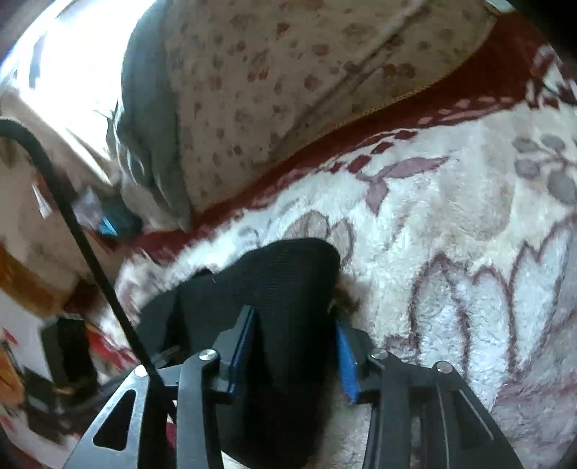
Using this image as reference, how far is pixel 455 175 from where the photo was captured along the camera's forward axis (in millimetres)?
108

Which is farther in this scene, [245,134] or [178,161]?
[178,161]

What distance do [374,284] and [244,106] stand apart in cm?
39.2

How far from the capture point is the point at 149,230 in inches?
28.67

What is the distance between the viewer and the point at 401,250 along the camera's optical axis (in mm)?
113

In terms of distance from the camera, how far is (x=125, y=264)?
0.805 m

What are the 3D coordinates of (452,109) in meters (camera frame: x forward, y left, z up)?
(0.149, -0.172, 0.156)

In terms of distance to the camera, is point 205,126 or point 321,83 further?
point 205,126

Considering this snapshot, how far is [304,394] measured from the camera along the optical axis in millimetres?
92

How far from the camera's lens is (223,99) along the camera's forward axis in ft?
1.164

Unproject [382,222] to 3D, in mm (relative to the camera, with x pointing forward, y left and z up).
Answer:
(134, -59, 22)

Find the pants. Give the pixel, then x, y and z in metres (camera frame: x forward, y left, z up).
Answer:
(285,289), at (0.117, 0.003, -0.017)

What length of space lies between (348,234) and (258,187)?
274 millimetres

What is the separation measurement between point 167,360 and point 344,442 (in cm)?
17.0

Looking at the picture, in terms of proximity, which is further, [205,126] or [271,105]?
[205,126]

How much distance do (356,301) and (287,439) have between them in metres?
0.082

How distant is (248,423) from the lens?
8.3 cm

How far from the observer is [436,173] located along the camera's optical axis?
0.121m

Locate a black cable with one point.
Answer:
[72,231]
